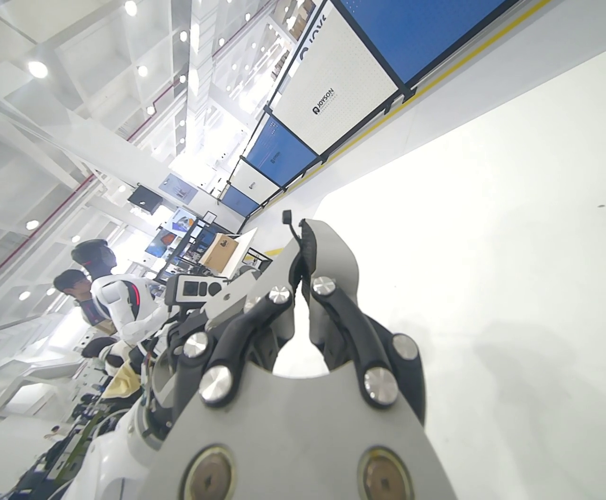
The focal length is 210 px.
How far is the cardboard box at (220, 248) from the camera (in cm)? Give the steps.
Real size: about 29.9 cm
Endpoints: (209, 268), (228, 236)
Size in the image = sqrt((228 - 209)^2 + (268 - 236)^2) = 37 px
Distance = focal length * real size / size in the image = 210 * 29.9 / 37 = 169.7 cm
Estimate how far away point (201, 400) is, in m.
0.06
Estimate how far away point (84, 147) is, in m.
3.11
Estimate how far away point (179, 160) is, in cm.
493.5
